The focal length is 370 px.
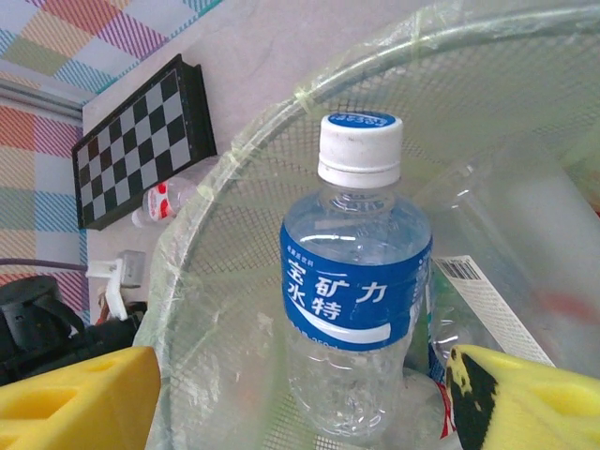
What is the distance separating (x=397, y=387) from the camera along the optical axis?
18.3 cm

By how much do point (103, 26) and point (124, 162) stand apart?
0.242 metres

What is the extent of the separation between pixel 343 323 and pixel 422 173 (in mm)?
85

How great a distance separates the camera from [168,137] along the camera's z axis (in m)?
0.576

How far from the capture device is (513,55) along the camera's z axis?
11.0 cm

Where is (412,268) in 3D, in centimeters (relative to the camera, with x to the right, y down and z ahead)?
(4.4, 1.6, 13.9)

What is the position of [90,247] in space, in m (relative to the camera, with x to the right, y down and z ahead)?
(-0.430, 0.045, 0.768)

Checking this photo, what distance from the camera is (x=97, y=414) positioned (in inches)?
2.64

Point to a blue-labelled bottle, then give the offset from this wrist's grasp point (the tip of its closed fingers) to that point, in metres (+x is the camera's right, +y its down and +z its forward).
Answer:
(355, 291), offset (0.021, -0.011, 0.044)

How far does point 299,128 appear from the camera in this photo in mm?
143

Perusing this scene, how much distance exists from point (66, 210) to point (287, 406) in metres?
0.799

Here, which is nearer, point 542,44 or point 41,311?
point 542,44

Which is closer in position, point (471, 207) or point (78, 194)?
point (471, 207)

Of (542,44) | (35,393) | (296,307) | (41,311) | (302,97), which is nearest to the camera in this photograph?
(35,393)

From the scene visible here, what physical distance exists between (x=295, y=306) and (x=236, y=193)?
54 mm

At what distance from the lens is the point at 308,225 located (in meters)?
0.145

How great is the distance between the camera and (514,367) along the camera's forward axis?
0.250 feet

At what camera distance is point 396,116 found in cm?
14.3
